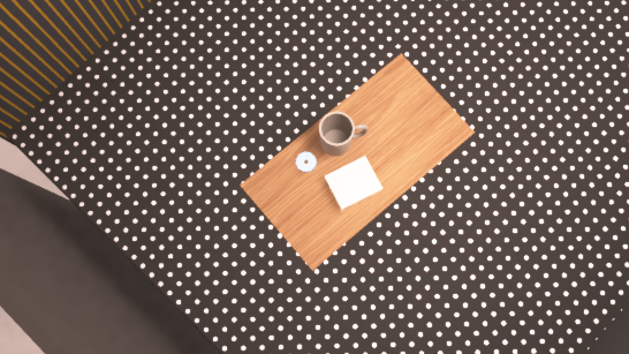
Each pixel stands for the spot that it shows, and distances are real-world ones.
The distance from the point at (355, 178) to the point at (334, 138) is 0.101m.
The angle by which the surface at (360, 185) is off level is 0°.
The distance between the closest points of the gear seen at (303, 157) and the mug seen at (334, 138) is 0.023m.
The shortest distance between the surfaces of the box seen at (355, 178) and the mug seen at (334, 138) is 0.027m.
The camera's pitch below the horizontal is 76°.
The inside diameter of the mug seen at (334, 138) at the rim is 0.061m.
